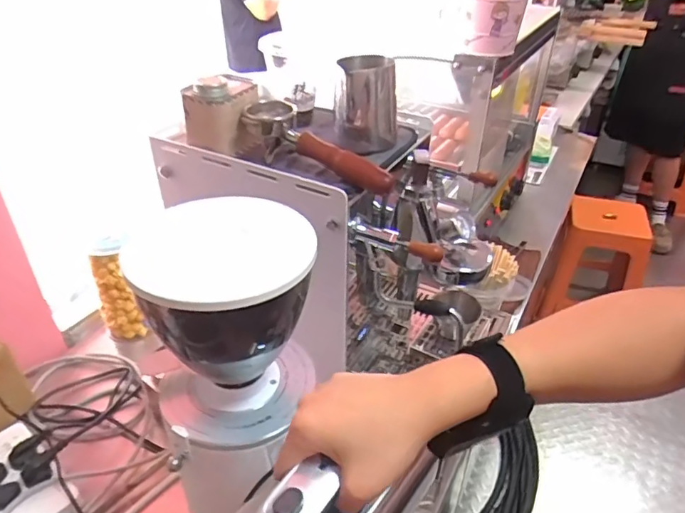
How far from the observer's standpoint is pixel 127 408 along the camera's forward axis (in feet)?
2.77

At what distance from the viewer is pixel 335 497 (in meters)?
0.35

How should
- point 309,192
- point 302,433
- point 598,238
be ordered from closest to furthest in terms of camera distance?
point 302,433, point 309,192, point 598,238

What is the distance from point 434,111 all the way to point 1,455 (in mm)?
1161

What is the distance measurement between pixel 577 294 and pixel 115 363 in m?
1.92

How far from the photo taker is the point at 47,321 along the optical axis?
2.976 feet

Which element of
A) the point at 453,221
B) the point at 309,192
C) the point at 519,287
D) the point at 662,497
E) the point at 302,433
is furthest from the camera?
the point at 662,497

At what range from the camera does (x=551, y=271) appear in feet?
6.62

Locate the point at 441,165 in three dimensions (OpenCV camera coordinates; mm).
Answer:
(142, -131, 758)

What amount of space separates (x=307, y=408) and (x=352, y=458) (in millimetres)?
47

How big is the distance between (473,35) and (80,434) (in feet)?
2.80

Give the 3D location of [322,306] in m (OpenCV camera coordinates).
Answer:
(-0.028, 0.069, 0.733)

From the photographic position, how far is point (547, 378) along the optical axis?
14.56 inches

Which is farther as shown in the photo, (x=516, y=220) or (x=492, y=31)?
(x=516, y=220)

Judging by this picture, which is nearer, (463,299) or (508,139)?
(463,299)

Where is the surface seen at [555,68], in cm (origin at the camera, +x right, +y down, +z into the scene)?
(81.2, -71.6, 200.8)

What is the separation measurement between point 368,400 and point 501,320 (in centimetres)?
55.4

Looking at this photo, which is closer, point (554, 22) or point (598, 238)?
point (554, 22)

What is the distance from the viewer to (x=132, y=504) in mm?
716

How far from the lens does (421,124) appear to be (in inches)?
30.22

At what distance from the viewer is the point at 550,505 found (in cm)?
149.2

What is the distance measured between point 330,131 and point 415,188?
0.506ft

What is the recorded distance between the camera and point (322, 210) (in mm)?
629
